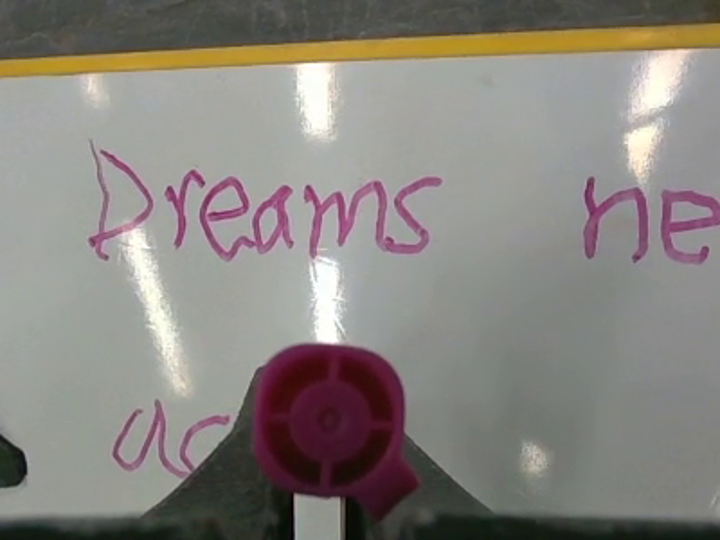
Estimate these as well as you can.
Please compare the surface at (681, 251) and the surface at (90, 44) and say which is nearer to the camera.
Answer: the surface at (681, 251)
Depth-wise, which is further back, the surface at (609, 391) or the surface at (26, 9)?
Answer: the surface at (26, 9)
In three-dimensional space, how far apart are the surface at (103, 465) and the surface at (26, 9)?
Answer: 43.9 cm
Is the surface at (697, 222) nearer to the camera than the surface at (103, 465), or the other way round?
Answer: the surface at (697, 222)
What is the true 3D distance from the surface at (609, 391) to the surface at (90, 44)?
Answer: 45.6 cm
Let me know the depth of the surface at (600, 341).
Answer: 19.6 cm
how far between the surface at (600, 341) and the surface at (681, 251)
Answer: 3.2 cm
